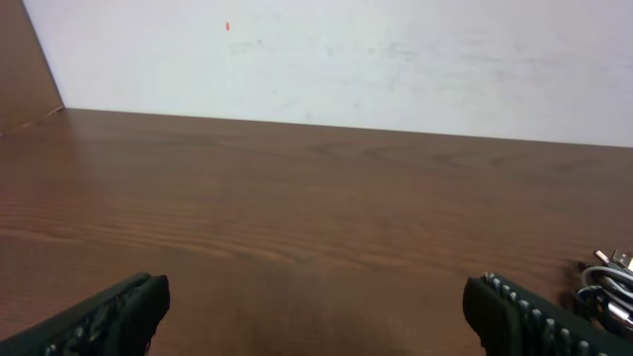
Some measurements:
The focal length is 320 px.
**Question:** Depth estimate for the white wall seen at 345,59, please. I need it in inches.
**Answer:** 21.7 inches

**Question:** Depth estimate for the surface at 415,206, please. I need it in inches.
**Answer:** 16.1 inches

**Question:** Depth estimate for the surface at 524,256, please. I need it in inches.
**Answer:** 13.5 inches

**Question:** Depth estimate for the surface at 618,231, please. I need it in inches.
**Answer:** 15.1 inches

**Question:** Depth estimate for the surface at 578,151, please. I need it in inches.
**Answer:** 22.5 inches

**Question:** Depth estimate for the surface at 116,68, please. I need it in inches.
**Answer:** 23.1 inches

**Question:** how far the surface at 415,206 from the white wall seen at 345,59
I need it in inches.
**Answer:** 11.4 inches

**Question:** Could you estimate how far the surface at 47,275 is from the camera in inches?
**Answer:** 11.5 inches

